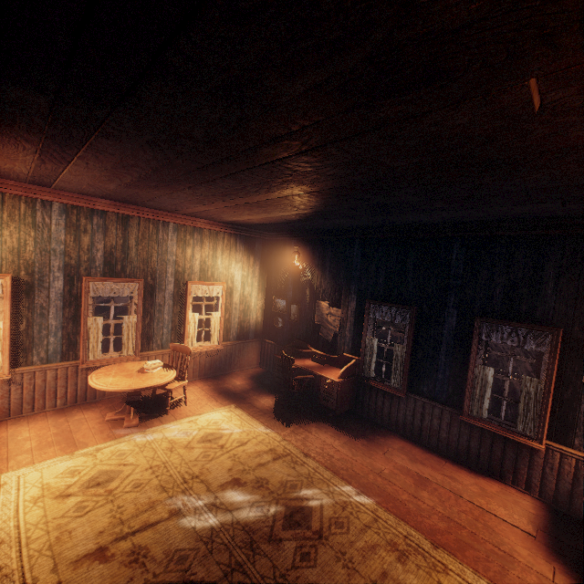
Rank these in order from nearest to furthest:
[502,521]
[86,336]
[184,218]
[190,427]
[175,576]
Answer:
[175,576], [502,521], [190,427], [86,336], [184,218]

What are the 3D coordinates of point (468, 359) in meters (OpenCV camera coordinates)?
(2.92, 1.12, 4.83)

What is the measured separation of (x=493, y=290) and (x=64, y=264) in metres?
7.31

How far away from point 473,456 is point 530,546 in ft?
4.54

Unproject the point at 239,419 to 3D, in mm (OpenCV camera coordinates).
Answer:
(-994, 2411, 5531)

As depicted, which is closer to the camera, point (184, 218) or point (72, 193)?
point (72, 193)

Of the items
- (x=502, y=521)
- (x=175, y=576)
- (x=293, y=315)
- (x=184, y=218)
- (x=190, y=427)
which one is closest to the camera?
(x=175, y=576)

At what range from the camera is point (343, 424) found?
227 inches

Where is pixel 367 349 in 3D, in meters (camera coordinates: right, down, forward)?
(1.58, 1.21, 6.11)

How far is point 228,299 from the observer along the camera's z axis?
305 inches

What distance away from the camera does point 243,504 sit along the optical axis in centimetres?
356

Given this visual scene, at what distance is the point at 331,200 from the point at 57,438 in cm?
554

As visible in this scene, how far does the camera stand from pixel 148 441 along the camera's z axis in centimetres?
461

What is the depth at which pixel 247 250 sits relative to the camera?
799 centimetres

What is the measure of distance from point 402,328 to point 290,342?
1323 cm

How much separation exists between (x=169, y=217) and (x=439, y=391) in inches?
251

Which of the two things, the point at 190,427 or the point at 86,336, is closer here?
the point at 190,427

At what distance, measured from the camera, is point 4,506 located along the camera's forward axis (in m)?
3.25

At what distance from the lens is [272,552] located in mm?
2980

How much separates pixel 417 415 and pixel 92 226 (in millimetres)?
6997

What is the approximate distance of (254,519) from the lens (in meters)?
3.35

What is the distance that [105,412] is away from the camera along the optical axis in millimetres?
5422

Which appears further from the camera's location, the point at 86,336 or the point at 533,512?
the point at 86,336
